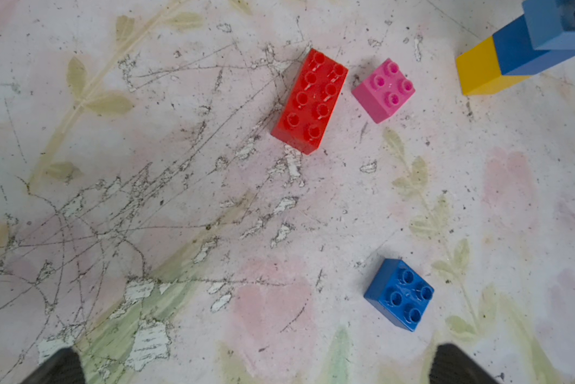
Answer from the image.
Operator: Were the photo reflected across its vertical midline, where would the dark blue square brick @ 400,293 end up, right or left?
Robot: left
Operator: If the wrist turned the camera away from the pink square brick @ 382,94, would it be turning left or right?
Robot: left
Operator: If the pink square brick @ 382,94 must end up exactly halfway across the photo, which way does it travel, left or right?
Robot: left
